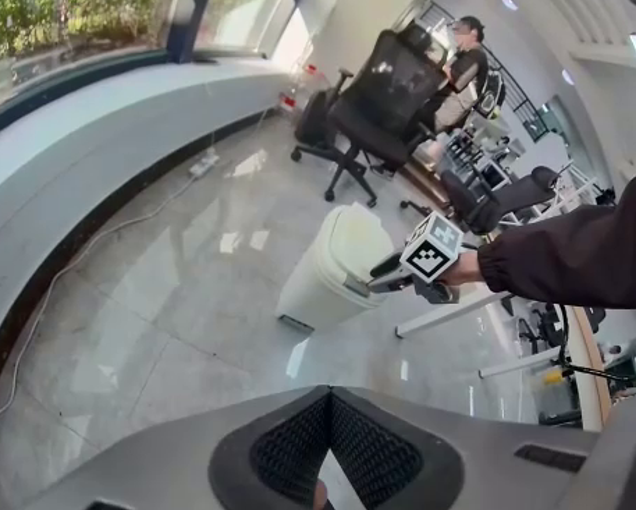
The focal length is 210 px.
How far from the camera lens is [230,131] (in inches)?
45.47

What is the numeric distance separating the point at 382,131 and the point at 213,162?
981mm

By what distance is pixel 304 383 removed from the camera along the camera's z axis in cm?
63.2

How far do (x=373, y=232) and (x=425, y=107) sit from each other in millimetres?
1541

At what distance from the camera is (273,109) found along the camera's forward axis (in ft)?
4.918

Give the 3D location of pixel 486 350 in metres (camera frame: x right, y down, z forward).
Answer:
(1.390, 0.746, 1.330)

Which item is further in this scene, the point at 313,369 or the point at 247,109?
the point at 247,109

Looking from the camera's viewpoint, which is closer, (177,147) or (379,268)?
(379,268)

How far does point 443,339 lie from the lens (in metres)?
1.111

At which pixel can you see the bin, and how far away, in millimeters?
(326,265), 442 millimeters

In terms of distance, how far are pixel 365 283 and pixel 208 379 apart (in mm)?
525

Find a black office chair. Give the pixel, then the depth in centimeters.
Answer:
[375, 103], 121.3 centimeters

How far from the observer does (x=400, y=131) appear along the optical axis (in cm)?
128.0

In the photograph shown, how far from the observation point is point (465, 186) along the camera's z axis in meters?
1.504

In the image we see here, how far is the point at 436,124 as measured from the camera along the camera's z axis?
149.3 cm

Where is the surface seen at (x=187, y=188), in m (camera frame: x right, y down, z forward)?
(-0.566, -0.300, 0.836)

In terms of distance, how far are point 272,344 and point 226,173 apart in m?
0.839

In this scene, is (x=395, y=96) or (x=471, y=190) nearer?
(x=395, y=96)

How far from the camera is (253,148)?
121.5 centimetres
